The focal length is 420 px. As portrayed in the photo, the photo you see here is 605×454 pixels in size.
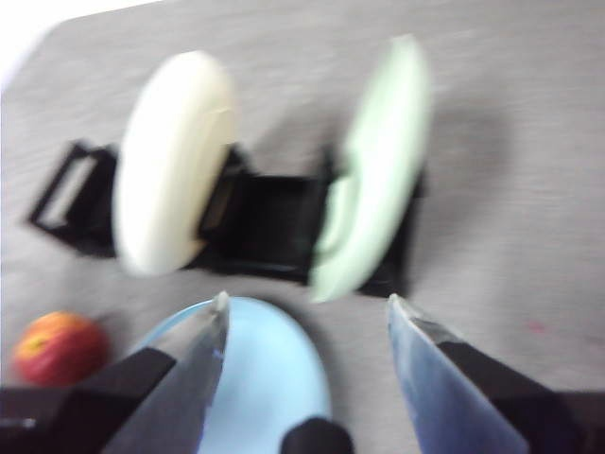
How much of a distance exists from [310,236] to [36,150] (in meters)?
0.539

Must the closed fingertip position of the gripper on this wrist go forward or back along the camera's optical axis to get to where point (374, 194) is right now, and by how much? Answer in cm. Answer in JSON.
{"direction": "forward", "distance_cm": 8.9}

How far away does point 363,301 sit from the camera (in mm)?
367

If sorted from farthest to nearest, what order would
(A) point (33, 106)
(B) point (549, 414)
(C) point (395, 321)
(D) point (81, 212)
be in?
1. (A) point (33, 106)
2. (D) point (81, 212)
3. (C) point (395, 321)
4. (B) point (549, 414)

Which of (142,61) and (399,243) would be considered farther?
(142,61)

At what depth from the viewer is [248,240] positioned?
0.436 metres

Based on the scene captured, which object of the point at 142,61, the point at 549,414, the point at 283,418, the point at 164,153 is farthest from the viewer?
the point at 142,61

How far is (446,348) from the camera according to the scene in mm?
97

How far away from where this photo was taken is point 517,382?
8.4 cm

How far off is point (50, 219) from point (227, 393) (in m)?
0.372

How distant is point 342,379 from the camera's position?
13.38 inches

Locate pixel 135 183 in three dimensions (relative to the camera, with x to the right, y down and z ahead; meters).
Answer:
(-0.113, -0.027, 0.278)

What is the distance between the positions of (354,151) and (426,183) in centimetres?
7.5

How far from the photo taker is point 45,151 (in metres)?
0.654

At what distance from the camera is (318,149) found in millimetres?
474

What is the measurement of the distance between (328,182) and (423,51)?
0.230m

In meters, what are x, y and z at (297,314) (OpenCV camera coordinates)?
(-0.011, 0.080, 0.382)

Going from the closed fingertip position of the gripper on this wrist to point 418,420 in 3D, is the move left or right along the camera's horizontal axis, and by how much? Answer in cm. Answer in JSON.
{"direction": "right", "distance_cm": 2.8}

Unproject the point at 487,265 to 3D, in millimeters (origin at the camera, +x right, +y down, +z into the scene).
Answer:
(143, 32, 346)

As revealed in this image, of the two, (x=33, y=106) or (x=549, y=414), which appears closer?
(x=549, y=414)

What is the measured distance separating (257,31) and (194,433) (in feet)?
2.060

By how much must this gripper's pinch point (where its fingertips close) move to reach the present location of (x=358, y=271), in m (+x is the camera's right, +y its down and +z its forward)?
(0.029, 0.001, 0.115)

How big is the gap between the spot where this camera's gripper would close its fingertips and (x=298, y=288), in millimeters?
263

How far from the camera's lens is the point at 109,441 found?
0.066m

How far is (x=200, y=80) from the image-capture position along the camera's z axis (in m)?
0.313

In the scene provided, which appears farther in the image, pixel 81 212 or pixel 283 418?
pixel 81 212

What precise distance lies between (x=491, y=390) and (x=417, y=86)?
7.49 inches
